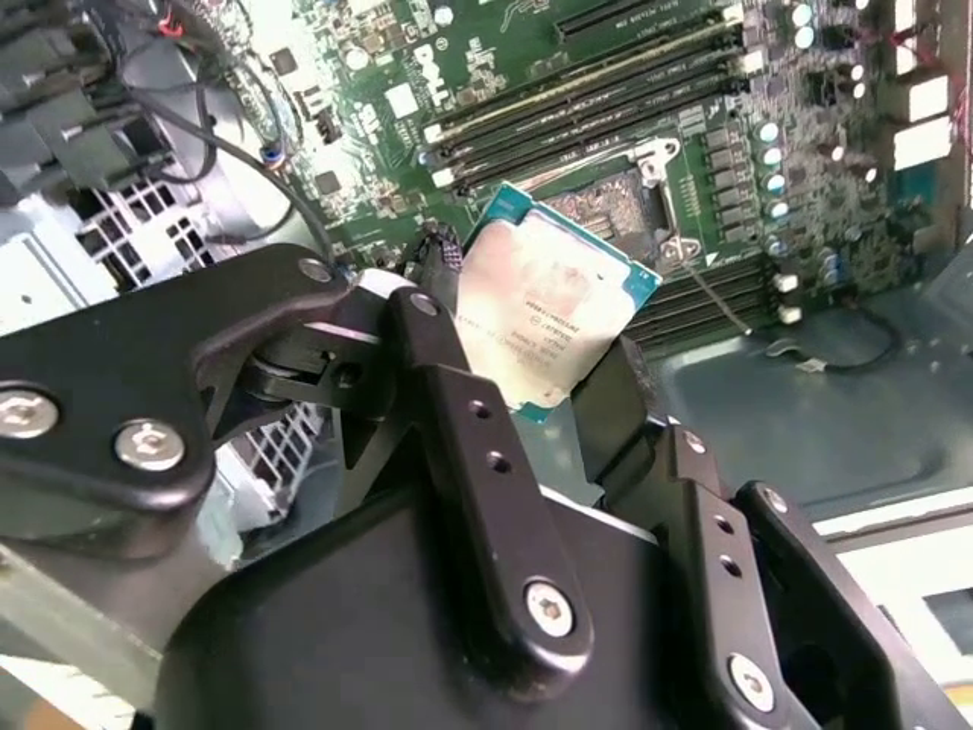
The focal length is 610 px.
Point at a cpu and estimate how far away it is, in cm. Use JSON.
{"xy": [555, 297], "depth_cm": 14.8}
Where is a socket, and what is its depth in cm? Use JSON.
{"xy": [607, 198], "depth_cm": 31.1}
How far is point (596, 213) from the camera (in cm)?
31.5
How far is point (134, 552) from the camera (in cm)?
6.2
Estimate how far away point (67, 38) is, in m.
0.22
